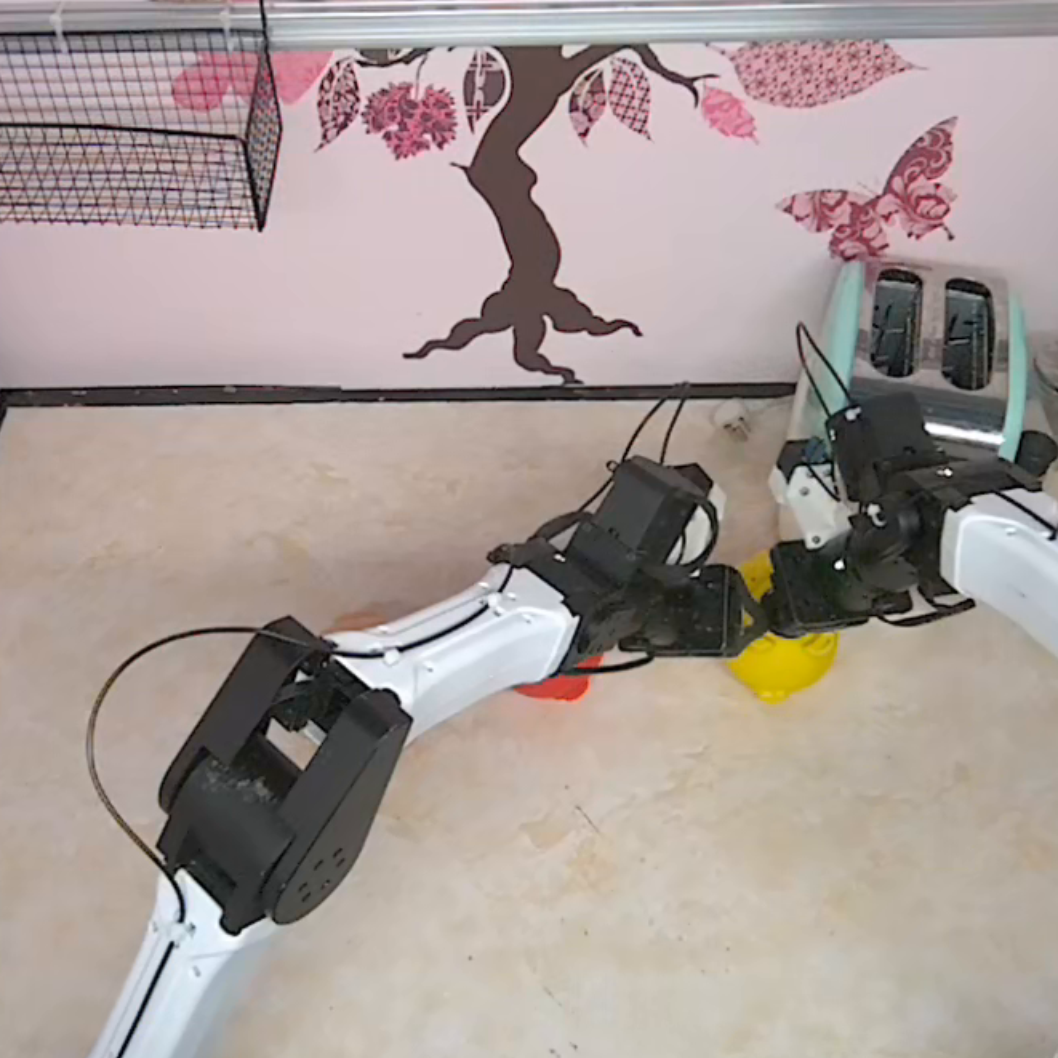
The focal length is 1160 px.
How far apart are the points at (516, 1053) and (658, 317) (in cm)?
74.1
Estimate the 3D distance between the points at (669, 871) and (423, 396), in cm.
56.5
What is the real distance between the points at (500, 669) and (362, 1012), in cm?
32.9
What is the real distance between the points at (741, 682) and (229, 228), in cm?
56.7
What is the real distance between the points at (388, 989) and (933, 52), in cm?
89.1
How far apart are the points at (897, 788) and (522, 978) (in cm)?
34.3
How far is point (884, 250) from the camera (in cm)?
116.9
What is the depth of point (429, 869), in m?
0.906
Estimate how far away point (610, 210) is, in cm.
113.4
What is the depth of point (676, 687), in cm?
100.7
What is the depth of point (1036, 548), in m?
0.627
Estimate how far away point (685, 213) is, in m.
1.140
